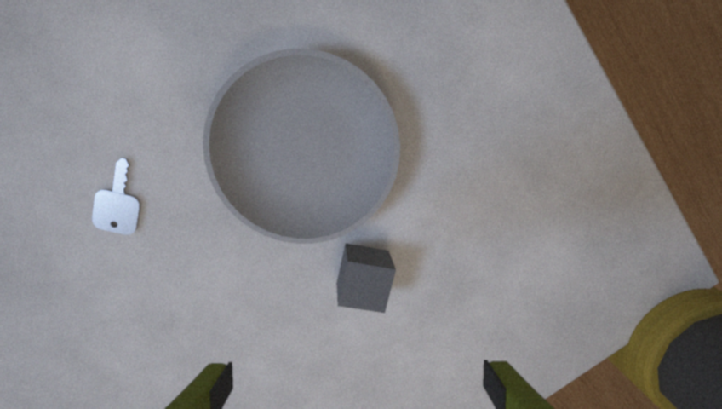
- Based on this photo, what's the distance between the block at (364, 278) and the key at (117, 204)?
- 142 mm
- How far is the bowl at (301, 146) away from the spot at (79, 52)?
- 119 mm
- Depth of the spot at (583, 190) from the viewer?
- 245 mm
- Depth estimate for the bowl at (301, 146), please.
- 220 mm
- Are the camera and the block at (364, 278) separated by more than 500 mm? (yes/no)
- no
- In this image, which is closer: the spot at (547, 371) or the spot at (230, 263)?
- the spot at (230, 263)
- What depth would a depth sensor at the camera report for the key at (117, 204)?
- 221 mm
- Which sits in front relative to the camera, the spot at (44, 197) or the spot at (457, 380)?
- the spot at (44, 197)
